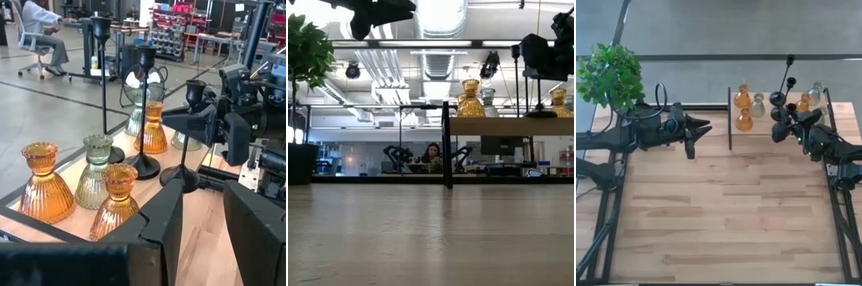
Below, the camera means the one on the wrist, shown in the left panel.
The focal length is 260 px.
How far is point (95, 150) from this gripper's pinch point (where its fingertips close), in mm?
257

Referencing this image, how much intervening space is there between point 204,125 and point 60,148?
91.04 inches

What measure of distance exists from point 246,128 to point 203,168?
0.41m

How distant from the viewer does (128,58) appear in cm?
433.1

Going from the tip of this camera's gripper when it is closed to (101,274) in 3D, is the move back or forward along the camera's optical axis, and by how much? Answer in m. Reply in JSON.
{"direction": "back", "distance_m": 0.069}

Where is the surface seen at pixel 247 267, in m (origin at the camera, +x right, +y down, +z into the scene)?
(0.033, 0.039, 0.076)

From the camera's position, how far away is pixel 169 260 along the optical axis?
68 millimetres

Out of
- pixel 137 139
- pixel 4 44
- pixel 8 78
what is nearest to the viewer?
pixel 137 139

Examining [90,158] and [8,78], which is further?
[8,78]

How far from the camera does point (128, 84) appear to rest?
11.065 feet

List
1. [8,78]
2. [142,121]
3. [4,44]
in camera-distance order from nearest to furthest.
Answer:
[142,121] < [8,78] < [4,44]

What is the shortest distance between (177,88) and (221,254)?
381.8cm

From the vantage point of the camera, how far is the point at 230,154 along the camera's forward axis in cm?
32.1

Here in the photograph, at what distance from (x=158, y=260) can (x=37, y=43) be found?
480.1cm

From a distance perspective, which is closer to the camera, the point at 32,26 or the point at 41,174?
the point at 41,174

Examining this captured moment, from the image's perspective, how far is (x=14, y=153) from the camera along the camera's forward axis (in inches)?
94.60

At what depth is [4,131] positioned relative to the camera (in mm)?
2759

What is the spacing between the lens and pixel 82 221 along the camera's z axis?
34.6 cm

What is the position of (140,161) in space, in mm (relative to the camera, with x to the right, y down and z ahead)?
(-3, 32, 452)

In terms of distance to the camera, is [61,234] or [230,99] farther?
[230,99]

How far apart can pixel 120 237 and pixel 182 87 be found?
4.33 meters

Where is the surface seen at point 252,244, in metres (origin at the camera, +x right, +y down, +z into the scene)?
(0.032, 0.030, 0.072)

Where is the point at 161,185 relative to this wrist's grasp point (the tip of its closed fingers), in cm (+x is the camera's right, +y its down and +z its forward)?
(0.4, 4.9, 31.5)

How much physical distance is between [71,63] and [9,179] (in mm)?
3416

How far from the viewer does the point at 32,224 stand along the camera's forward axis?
30.0 cm

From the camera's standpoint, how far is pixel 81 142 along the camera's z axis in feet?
8.68

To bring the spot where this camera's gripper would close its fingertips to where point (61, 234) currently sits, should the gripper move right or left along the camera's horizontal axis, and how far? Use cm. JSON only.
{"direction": "left", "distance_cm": 11.0}
